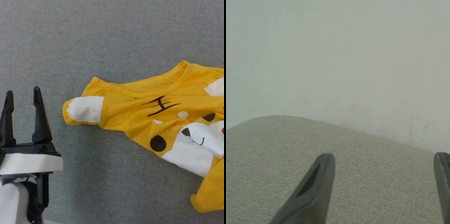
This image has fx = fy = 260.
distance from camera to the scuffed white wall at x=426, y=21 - 48.0 cm
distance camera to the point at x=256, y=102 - 73.8 cm
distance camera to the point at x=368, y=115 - 61.1 cm
